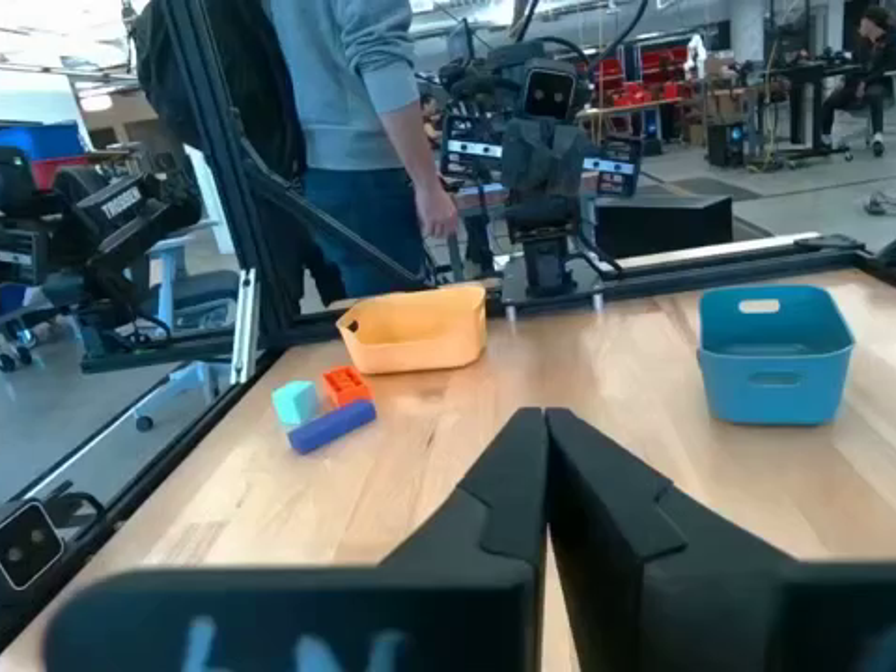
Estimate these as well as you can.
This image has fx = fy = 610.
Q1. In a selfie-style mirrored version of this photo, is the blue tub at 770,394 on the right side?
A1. no

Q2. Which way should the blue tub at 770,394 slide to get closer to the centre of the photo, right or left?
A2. left

